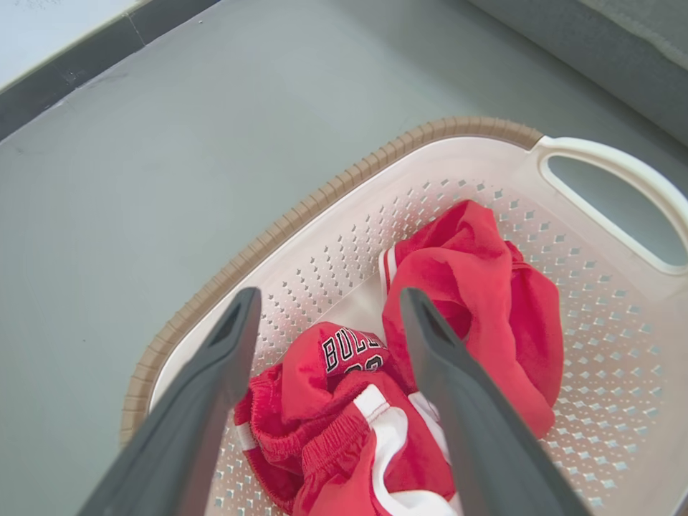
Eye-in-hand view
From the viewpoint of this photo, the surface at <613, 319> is 23.2cm away.
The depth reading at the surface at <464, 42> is 47.5cm.
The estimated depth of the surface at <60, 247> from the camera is 40.1cm.
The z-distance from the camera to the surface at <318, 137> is 43.4cm.
